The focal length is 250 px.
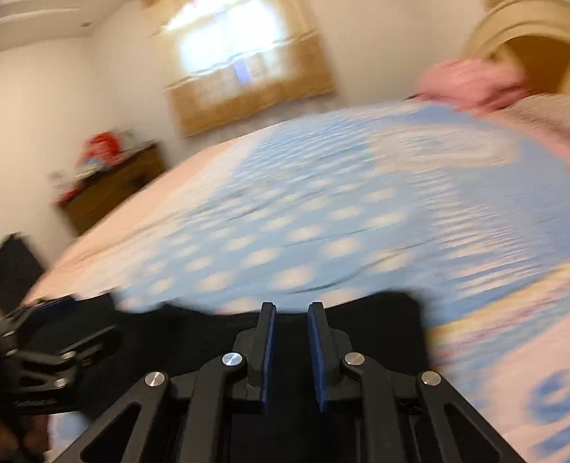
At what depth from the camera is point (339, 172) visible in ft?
1.385

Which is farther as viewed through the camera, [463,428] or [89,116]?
[89,116]

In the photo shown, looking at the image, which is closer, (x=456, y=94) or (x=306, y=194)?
(x=306, y=194)

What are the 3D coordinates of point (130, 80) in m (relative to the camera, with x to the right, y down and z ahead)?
(-1.673, -1.670, 2.013)

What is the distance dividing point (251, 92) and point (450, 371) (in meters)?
2.342

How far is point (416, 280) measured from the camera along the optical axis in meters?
0.178

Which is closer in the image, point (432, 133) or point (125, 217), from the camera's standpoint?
point (432, 133)

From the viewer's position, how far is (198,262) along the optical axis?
1.020 ft

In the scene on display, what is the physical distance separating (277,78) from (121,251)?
6.629 feet

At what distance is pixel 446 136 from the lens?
1.500 feet

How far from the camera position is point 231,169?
2.281 feet

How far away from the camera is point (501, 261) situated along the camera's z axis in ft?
0.493

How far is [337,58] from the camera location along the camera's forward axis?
1.767 metres

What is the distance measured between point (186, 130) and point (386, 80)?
192.2cm

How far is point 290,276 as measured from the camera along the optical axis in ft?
0.769

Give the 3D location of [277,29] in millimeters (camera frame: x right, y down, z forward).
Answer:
(-70, -1743, 1665)

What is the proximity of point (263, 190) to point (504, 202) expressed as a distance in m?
0.386

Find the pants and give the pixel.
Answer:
[369,332]
